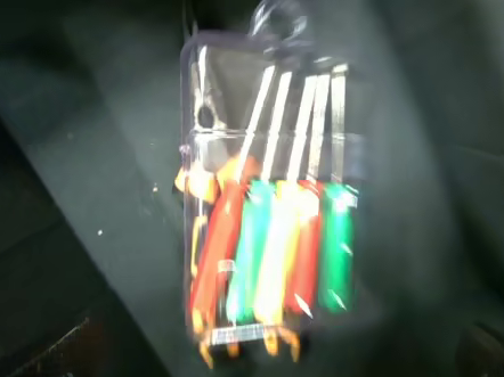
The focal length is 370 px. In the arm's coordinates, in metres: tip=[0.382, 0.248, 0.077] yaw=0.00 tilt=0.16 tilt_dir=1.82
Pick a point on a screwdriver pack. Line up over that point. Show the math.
Screwdriver pack: pixel (271, 203)
Going straight down, the gripper lands at: (283, 252)
Offset right in the picture ≈ -0.005 m
Offset up in the picture ≈ 0.018 m
Picture right, in the arm's axes = (cos(yaw), sin(yaw)) = (cos(0.00), sin(0.00)) = (1.000, 0.000)
Picture up, in the arm's axes = (-sin(yaw), cos(yaw)) = (0.000, 1.000)
Move = offset right × picture right + offset up × picture up = -0.005 × (1.000, 0.000) + 0.018 × (0.000, 1.000) = (-0.005, 0.018) m
Target = tip + move = (0.382, 0.248) + (-0.005, 0.018) = (0.377, 0.266) m
Distance to move = √((-0.005)² + 0.018²) = 0.019 m
Lined up before the move (within 0.02 m)? 0.019 < 0.02, so yes
